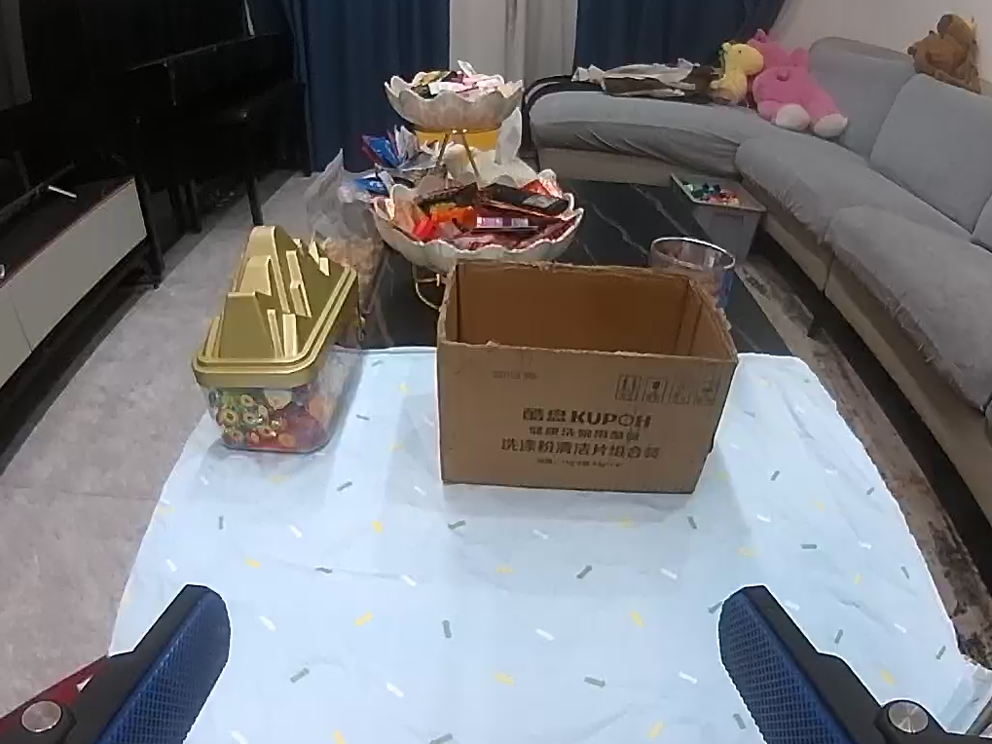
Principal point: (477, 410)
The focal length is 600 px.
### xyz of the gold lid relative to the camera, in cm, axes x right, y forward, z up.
(-17.4, 50.7, 5.8)

